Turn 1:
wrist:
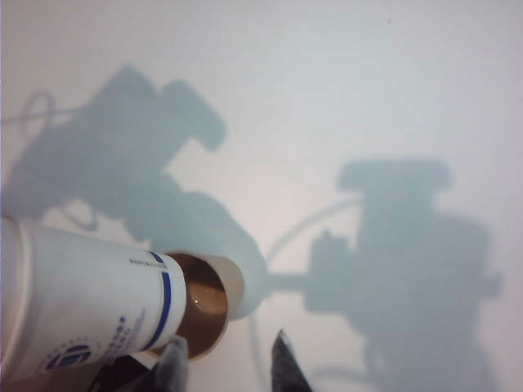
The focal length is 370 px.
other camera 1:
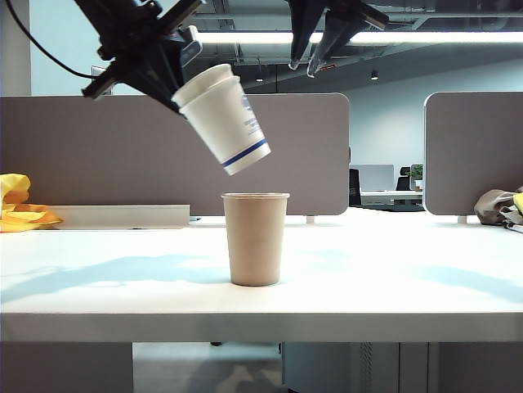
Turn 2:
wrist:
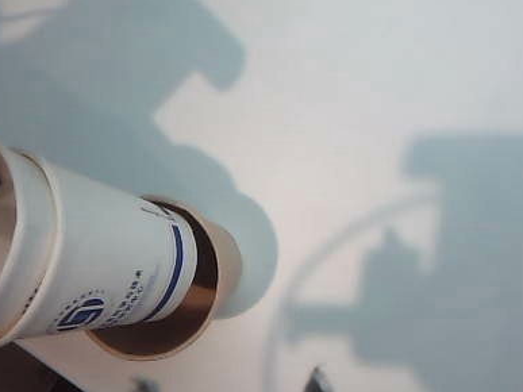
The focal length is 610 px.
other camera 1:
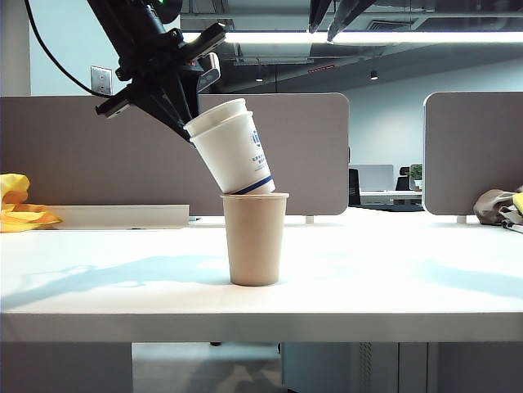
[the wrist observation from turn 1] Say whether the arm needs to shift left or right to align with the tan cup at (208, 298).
left
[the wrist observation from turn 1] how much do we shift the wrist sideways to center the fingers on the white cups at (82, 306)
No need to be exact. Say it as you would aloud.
left by seven centimetres
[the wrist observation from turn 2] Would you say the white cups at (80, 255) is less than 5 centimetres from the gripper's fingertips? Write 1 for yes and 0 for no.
0
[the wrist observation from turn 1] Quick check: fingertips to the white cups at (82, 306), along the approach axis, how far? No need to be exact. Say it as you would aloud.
five centimetres
